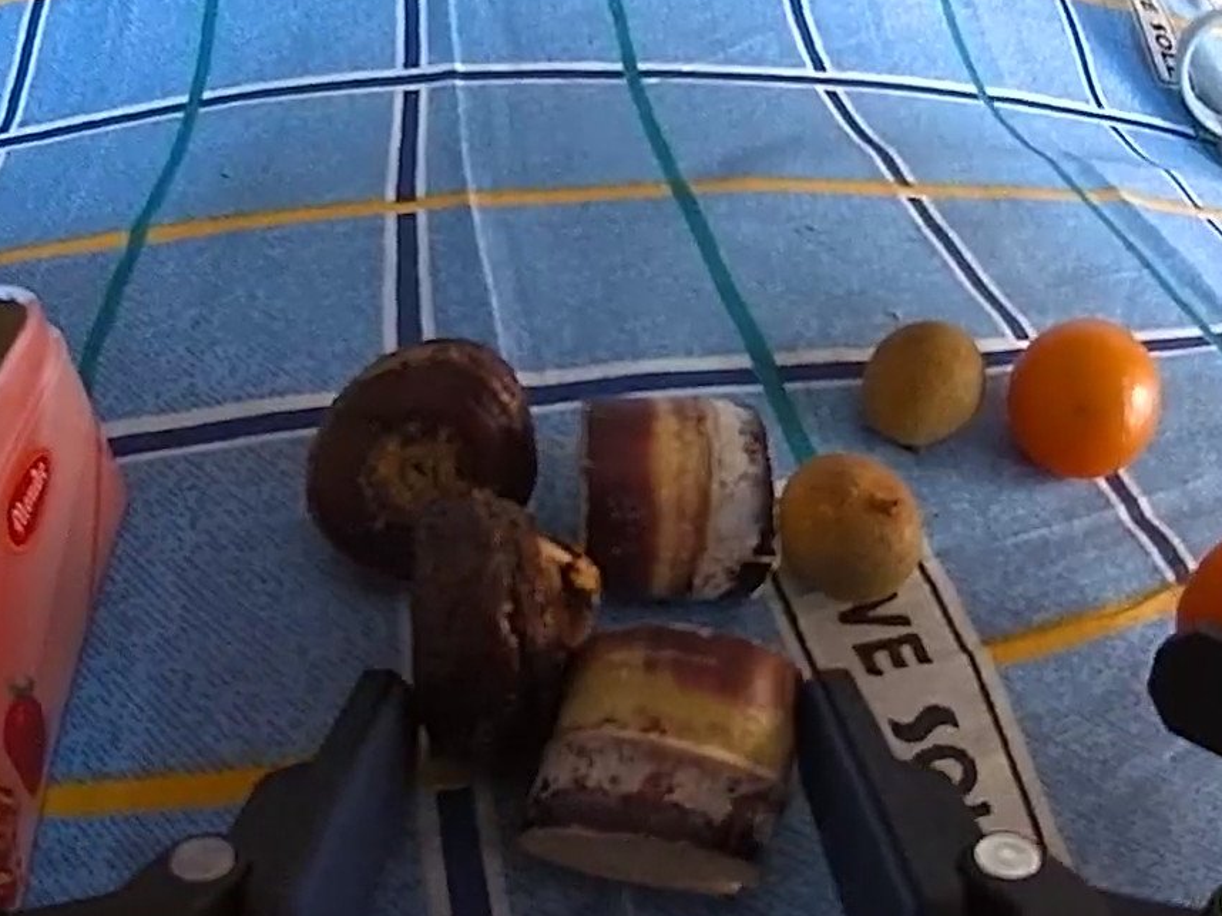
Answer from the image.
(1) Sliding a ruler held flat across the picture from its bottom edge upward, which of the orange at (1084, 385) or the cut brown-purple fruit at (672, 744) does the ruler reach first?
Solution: the cut brown-purple fruit
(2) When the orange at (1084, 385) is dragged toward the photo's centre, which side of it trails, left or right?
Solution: right
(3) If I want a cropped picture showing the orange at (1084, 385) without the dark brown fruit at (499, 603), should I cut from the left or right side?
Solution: left
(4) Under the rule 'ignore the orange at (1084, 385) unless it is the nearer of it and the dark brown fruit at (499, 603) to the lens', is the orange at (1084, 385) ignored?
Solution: yes
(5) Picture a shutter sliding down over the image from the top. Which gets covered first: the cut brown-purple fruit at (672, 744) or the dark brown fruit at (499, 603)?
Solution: the dark brown fruit
